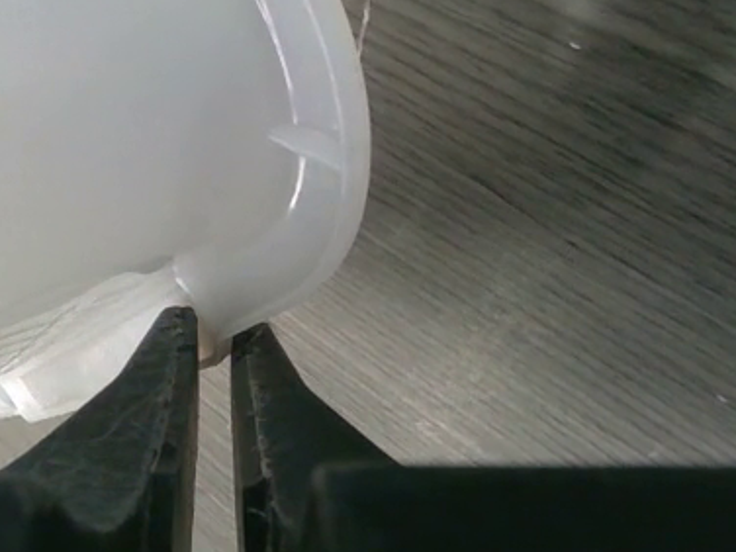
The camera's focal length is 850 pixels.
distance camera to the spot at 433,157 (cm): 13.8
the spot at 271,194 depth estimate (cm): 12.4
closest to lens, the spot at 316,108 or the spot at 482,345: spot at 316,108
